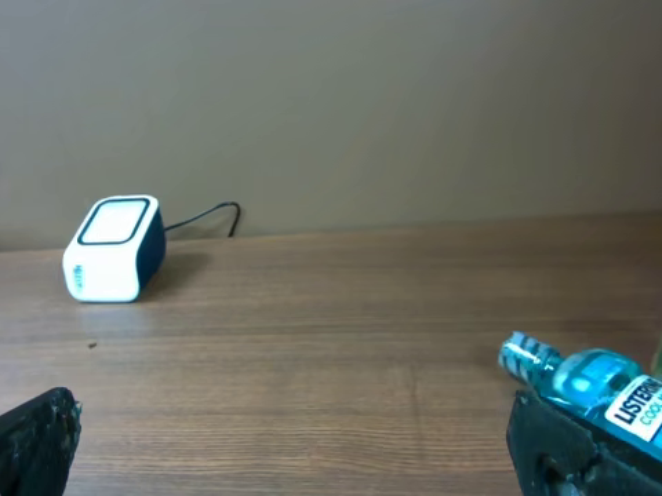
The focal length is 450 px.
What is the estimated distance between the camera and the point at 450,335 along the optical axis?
41.2 cm

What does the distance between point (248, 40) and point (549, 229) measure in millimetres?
443

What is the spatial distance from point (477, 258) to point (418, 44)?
0.855 feet

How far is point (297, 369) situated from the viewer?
1.245 ft

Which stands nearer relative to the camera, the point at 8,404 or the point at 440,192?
the point at 8,404

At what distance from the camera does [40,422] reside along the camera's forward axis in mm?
77

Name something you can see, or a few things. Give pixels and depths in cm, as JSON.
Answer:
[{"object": "scanner", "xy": [112, 248], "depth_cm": 47.1}, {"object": "mouthwash bottle", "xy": [608, 393], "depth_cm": 28.8}]

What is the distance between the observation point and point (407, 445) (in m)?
0.308

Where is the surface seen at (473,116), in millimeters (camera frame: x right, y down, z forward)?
(177, -165, 574)

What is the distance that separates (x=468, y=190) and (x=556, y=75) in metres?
0.168

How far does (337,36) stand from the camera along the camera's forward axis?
0.526 metres

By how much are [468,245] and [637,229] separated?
21.4cm

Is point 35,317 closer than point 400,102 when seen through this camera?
Yes

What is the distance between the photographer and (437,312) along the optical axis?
44.6 cm

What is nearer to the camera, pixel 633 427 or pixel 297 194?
pixel 633 427

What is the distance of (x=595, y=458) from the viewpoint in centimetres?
7.2

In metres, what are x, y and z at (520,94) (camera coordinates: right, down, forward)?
(0.230, -0.187, 0.563)

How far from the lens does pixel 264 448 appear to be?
1.011 feet
